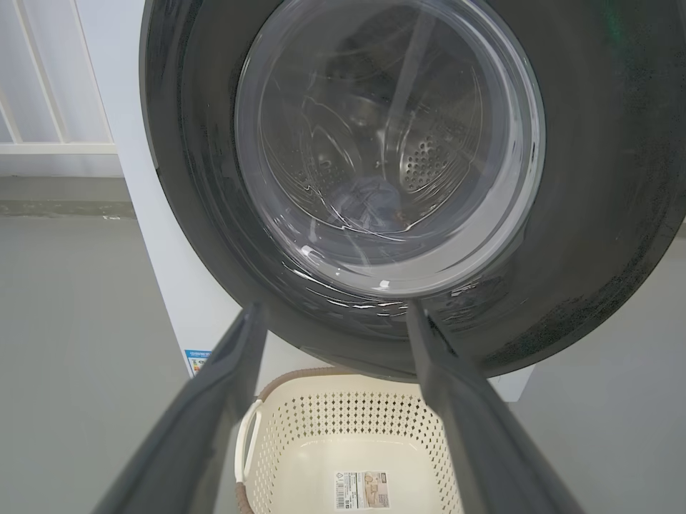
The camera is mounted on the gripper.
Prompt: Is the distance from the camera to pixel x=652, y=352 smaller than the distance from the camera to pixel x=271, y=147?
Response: Nope.

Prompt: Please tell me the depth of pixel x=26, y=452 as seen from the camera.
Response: 50.8 cm.

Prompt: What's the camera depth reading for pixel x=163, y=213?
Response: 40.9 cm.

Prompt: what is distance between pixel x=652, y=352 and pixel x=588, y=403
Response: 24.9 cm.

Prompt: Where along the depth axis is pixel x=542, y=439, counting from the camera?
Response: 53.7 cm.

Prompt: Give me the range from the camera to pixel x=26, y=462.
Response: 49.5 cm.

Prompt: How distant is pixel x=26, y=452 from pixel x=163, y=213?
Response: 45.1 cm.

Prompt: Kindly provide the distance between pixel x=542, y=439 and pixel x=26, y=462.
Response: 78.4 cm.

